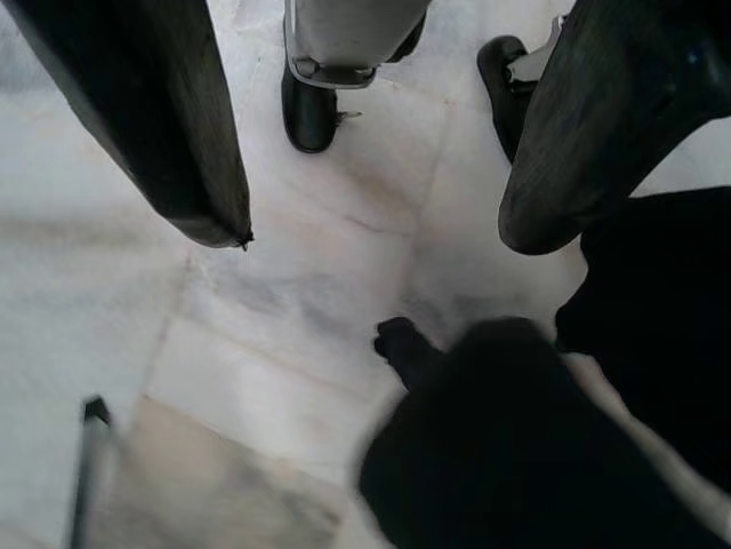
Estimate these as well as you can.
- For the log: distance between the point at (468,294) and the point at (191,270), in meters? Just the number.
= 0.383
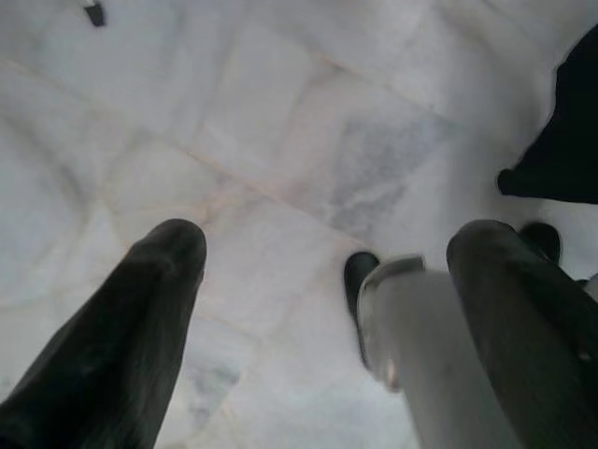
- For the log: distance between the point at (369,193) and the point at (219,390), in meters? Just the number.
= 0.414
